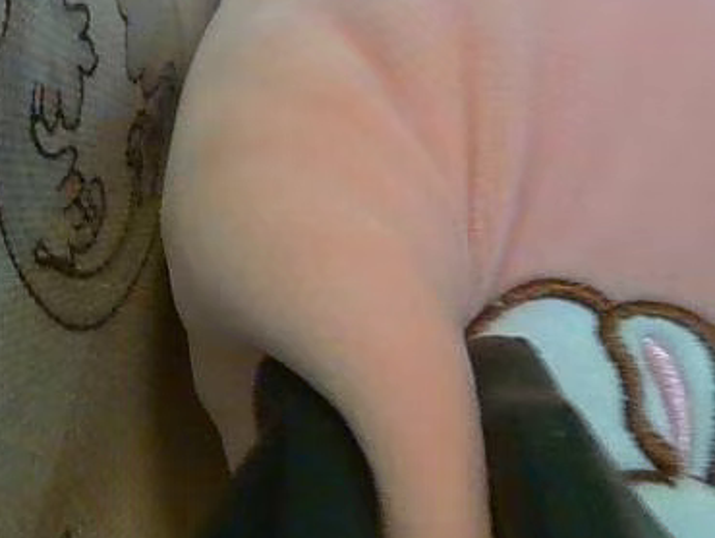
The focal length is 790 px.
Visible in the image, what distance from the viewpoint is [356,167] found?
0.094 m

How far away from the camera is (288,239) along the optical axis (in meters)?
0.082

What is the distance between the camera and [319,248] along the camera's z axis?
79 mm

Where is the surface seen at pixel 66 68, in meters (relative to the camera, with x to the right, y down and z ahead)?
(-0.047, -0.032, 0.128)

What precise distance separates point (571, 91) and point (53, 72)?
0.080 meters

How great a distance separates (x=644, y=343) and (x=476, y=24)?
0.157ft

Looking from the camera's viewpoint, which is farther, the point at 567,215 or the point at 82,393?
the point at 82,393

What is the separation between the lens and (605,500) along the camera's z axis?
6.2 cm

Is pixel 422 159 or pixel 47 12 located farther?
pixel 47 12

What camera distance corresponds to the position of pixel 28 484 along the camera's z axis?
12.5cm

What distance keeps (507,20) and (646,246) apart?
3.6cm

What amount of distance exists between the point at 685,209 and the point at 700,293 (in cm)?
1.2

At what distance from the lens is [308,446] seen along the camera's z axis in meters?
0.067

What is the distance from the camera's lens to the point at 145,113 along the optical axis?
138 mm

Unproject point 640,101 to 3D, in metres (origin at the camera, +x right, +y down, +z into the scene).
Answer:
(0.039, -0.023, 0.110)

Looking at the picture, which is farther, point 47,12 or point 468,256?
point 47,12

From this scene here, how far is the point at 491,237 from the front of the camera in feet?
0.341

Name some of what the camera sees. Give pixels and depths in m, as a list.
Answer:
- pink cloth (404, 475): 0.065 m
